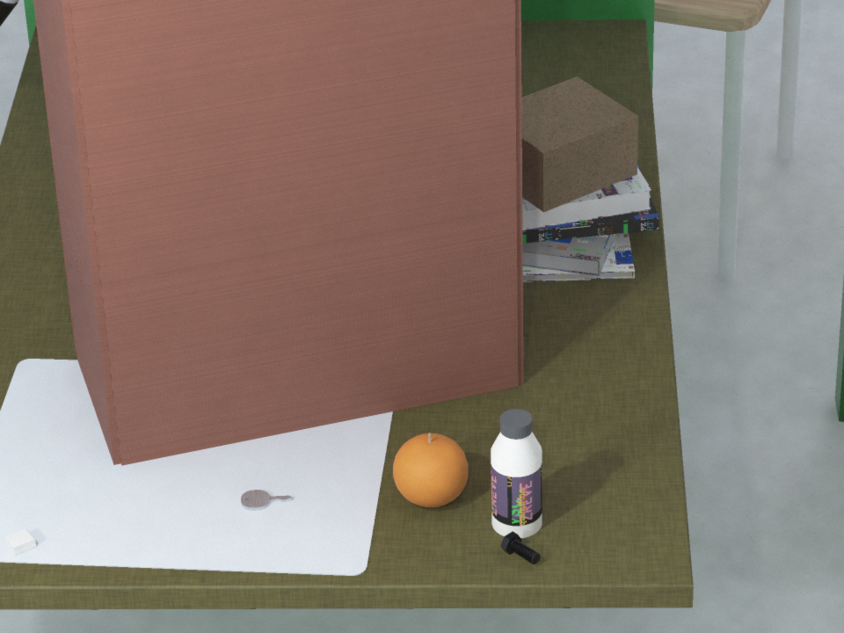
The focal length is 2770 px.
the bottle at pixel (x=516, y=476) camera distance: 2.6 metres
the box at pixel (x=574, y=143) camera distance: 3.0 metres
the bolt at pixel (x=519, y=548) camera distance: 2.6 metres
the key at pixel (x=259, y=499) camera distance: 2.7 metres
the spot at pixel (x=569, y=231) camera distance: 3.0 metres
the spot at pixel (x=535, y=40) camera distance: 3.4 metres
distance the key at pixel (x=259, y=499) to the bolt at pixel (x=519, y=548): 0.3 metres
